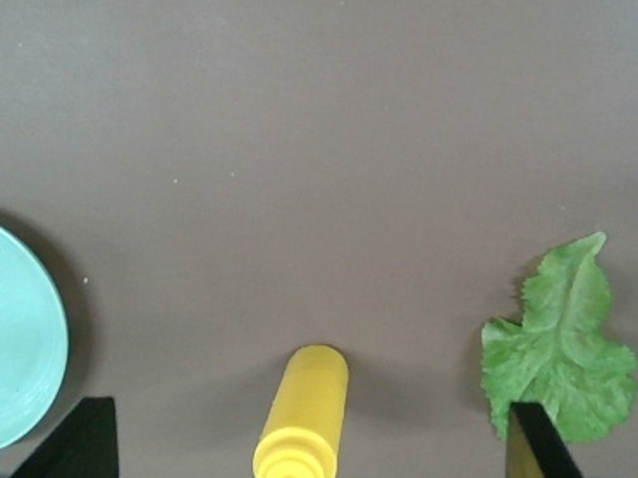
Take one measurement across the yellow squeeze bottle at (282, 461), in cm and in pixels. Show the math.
Real size ≈ 4.7 cm
Opposite edges: (253, 459), (335, 465)
Size in pixels = √((335 − 253)² + (465 − 459)²) = 82 px
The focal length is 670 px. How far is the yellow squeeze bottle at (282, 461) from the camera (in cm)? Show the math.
Distance from the camera = focal length × real size ÷ size in pixels = 670 × 4.7 ÷ 82 = 38.4 cm
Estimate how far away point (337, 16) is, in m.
0.47
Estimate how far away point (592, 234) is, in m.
0.49
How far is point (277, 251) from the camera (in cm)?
49.8
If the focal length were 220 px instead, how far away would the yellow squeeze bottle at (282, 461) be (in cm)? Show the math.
Distance from the camera = focal length × real size ÷ size in pixels = 220 × 4.7 ÷ 82 = 12.6 cm
